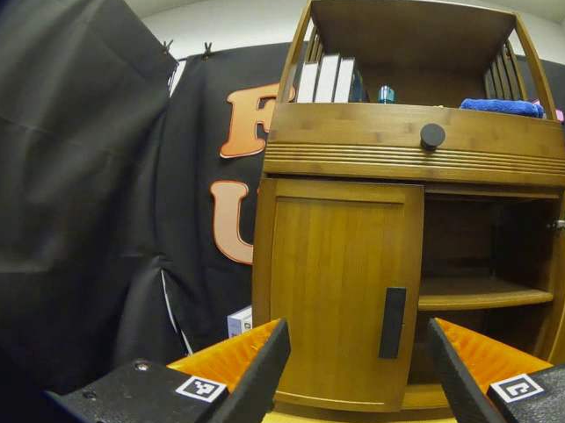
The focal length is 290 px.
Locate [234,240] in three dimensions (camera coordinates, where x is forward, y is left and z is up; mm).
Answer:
(974, 172, -113)

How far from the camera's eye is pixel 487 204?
631 mm

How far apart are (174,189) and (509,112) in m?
1.08

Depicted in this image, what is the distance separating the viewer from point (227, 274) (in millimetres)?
1012

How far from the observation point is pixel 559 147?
298 millimetres

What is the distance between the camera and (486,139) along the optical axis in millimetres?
358

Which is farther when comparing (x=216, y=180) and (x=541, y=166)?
(x=216, y=180)

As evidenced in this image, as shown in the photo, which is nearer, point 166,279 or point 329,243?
point 329,243

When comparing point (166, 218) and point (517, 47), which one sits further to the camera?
point (166, 218)

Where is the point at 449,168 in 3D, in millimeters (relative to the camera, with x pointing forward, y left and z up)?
(376, -257, 75)

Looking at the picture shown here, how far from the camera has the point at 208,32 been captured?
5.485ft

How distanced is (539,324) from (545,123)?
17.77 inches

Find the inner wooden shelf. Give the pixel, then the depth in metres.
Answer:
[484, 293], 0.417 metres

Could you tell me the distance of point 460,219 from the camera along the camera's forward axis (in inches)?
25.85

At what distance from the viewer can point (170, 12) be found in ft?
5.99

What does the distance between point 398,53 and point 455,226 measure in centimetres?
65.5

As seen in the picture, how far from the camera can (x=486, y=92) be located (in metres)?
0.66

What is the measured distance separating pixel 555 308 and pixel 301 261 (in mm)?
466
